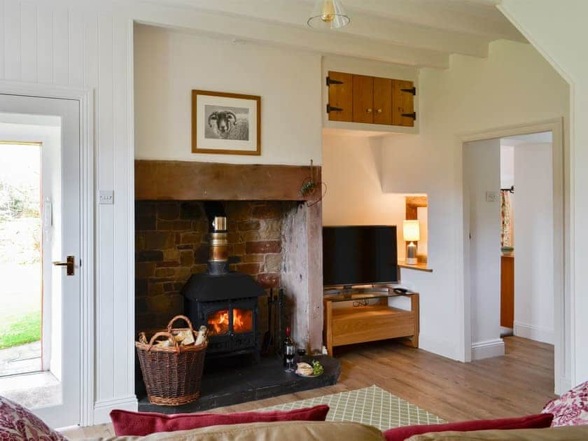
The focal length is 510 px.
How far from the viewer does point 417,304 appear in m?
5.33

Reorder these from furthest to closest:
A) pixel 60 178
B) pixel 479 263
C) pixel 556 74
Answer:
pixel 479 263
pixel 556 74
pixel 60 178

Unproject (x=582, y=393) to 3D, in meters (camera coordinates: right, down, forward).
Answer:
(0.82, 0.49, 1.46)

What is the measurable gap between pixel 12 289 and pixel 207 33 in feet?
7.49

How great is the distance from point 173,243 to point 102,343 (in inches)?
46.0

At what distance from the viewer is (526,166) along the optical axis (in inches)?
228

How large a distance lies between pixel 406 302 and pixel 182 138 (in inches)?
114

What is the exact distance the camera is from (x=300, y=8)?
379 cm

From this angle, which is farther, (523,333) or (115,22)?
(523,333)

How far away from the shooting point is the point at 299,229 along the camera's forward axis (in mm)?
4660

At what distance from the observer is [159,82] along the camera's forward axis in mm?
3928

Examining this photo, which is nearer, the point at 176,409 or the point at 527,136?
the point at 176,409

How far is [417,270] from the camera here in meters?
5.34

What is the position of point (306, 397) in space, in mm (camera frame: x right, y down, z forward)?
(93, 1336, 3891)

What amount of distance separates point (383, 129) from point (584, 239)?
8.54ft

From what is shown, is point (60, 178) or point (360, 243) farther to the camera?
point (360, 243)

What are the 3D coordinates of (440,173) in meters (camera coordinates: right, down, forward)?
(1.44, -0.46, 5.05)

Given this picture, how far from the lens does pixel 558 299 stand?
4.07 metres

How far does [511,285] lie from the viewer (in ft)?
19.6

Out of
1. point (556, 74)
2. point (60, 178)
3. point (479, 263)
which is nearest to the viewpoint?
point (60, 178)

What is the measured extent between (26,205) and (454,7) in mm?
3298

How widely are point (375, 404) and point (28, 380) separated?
2380mm

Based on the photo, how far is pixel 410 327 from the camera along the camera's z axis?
5320 millimetres
